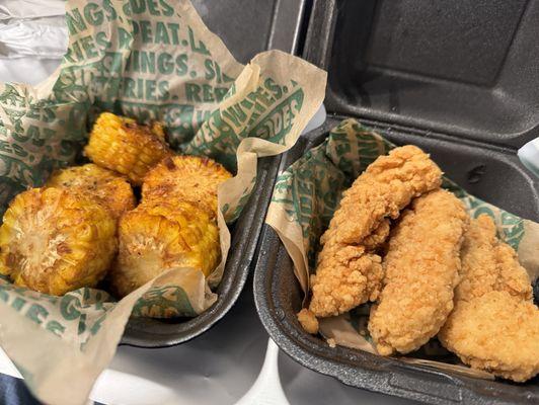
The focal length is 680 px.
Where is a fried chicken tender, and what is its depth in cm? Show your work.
Position in the image: (368, 228)
Opposite edges: (317, 315), (414, 147)
Apparent span = sqrt((414 - 317)^2 + (315 - 147)^2) = 194 px
Physical span: about 10.3 cm
Depth = focal length * physical span / apparent span = 680 * 10.3 / 194 = 36.1 cm
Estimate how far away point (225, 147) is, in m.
0.410
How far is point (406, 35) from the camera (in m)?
0.446
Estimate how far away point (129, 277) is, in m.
0.360
